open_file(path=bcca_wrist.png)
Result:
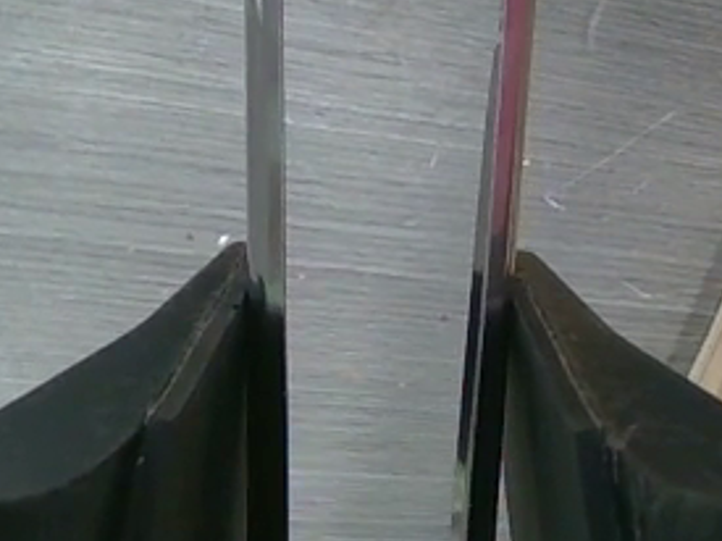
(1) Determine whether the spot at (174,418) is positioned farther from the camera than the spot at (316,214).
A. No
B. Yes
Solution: A
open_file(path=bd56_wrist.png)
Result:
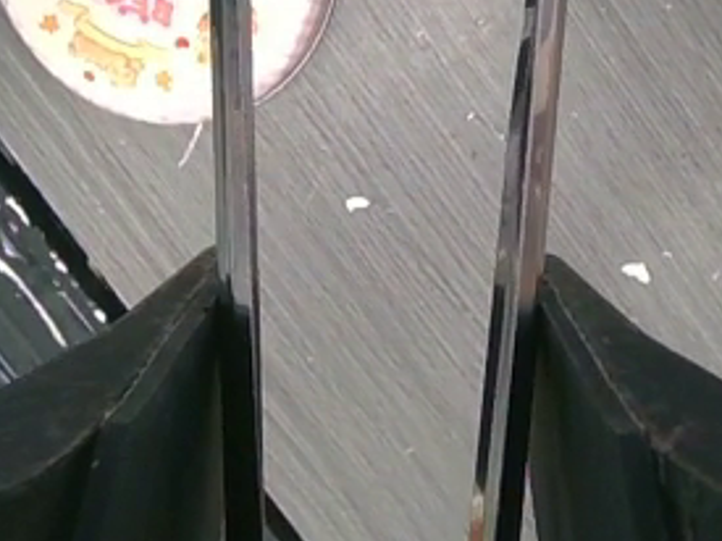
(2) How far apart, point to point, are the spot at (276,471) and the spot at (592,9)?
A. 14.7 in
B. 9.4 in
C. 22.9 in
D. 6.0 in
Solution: B
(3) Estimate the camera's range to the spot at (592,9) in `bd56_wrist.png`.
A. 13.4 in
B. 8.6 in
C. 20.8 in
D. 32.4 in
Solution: A
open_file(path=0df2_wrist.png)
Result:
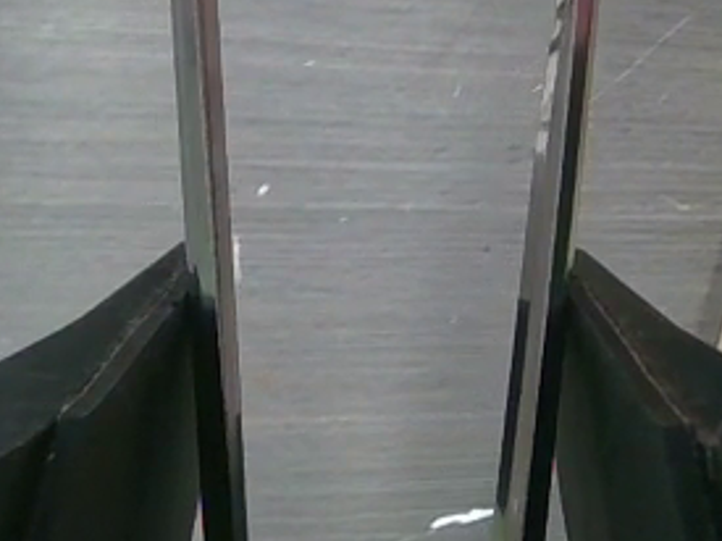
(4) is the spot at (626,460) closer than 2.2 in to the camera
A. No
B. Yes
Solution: A
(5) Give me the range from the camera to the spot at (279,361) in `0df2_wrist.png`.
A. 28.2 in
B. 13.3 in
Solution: B
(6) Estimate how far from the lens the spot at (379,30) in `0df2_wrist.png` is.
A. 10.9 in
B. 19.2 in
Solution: A
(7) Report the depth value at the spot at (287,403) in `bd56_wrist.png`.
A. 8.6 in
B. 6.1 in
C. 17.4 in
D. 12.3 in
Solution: C
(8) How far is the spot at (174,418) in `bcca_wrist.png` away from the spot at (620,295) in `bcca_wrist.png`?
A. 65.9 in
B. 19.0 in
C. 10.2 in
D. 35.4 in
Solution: C
